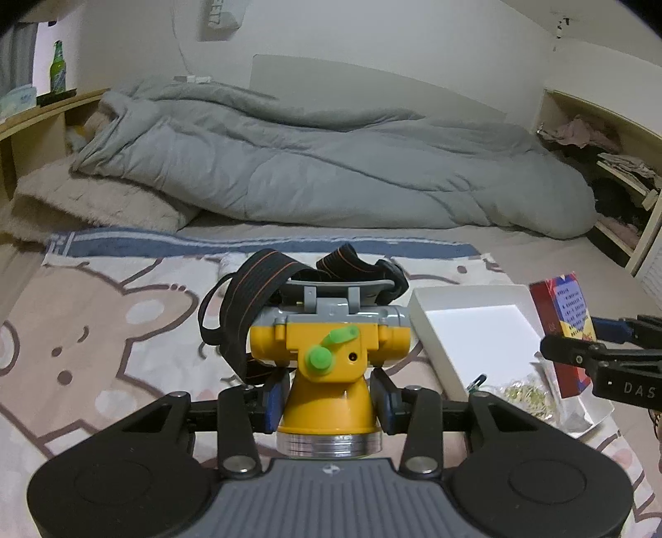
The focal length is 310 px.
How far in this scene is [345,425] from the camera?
11.1 cm

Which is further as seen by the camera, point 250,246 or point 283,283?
point 250,246

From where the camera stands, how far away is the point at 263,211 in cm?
65.8

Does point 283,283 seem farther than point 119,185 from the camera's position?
No

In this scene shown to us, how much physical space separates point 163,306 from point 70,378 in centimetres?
18.8

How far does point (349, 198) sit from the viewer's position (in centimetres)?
69.9

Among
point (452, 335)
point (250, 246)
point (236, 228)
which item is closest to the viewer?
point (452, 335)

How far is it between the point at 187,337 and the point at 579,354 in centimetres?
43.8

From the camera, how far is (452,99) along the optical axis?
1053 mm

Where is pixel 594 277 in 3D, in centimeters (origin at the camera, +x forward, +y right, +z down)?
(76.6, 90.4, -8.6)

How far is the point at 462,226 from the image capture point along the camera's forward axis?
83.8 centimetres

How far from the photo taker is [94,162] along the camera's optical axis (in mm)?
422

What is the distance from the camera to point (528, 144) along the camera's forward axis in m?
1.038

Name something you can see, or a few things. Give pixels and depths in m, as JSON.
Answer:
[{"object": "bear-print blanket", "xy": [104, 331], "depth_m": 0.368}]

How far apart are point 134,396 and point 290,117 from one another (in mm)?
840

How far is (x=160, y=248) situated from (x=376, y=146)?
0.613m

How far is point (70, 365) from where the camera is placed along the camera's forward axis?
304 millimetres

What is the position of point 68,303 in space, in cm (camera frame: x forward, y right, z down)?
(37.1, -43.0, 0.1)
